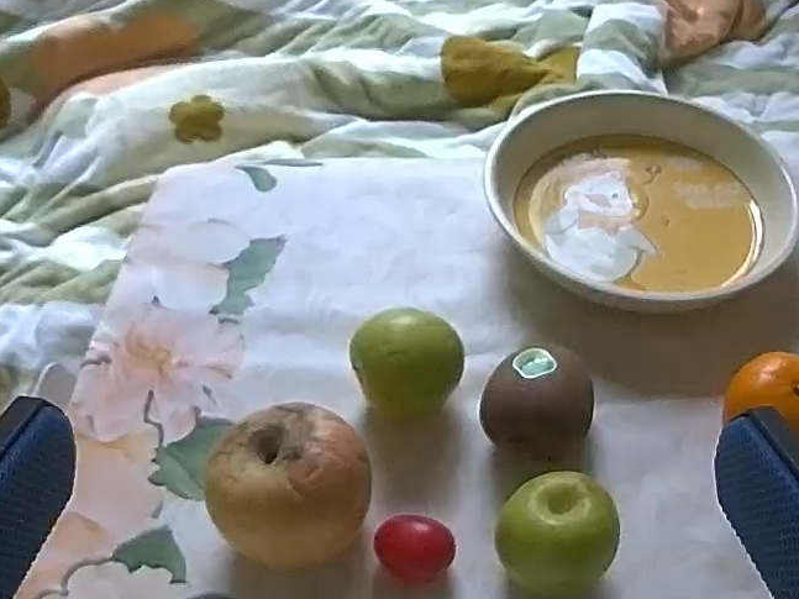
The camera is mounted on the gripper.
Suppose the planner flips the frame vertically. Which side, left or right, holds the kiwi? right
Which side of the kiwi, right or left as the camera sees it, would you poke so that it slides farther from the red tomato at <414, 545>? left
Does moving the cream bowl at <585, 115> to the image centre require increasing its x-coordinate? no
